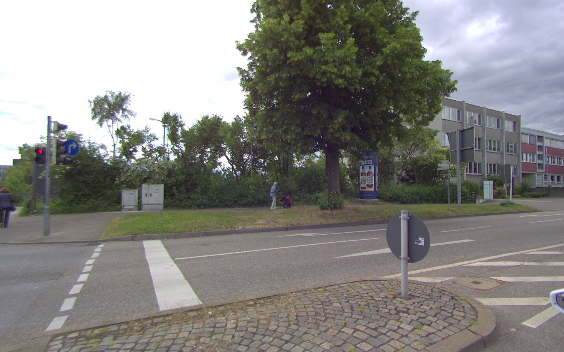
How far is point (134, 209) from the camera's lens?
42.1 ft

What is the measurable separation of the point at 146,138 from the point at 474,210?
2008 cm

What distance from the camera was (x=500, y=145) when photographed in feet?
139

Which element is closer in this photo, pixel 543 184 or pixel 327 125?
pixel 327 125

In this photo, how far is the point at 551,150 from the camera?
175 ft

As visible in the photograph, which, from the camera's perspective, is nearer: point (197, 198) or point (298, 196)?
point (197, 198)

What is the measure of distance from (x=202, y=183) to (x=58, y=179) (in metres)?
7.35

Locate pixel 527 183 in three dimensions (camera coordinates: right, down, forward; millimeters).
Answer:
(42165, 889, 50073)

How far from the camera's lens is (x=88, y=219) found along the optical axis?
10591 millimetres

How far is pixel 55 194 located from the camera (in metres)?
15.5

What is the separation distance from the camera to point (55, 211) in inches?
499

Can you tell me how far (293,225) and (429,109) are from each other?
1098 centimetres

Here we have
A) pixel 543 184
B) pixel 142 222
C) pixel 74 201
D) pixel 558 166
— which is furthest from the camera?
pixel 558 166

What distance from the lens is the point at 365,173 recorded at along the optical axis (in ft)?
72.2

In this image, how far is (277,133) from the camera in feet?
47.0

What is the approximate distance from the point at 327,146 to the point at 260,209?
468cm

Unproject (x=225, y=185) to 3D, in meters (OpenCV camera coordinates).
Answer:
(-3.74, 0.44, 18.41)

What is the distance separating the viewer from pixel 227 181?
18.3 meters

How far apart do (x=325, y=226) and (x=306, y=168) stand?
11.6m

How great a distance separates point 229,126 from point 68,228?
1222 cm

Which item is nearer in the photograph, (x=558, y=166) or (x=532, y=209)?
(x=532, y=209)

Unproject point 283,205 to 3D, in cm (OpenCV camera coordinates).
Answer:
(-6, 142, 1548)

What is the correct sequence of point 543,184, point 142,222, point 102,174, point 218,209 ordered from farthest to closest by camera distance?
1. point 543,184
2. point 102,174
3. point 218,209
4. point 142,222
